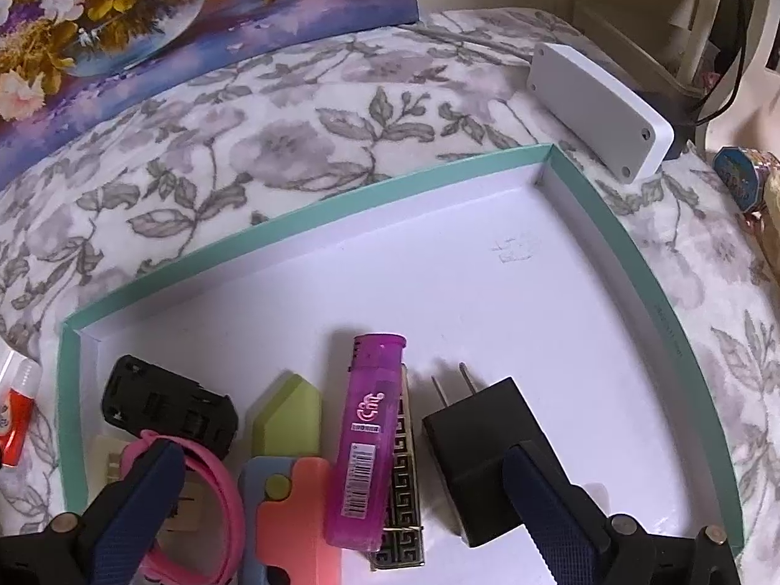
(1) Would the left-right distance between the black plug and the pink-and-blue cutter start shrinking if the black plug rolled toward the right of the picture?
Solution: no
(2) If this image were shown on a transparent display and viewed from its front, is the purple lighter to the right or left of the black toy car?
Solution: right
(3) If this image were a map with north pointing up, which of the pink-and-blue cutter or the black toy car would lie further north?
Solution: the black toy car
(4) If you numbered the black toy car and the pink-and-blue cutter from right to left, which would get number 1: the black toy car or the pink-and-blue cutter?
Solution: the pink-and-blue cutter
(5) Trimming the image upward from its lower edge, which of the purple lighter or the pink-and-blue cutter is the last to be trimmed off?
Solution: the purple lighter
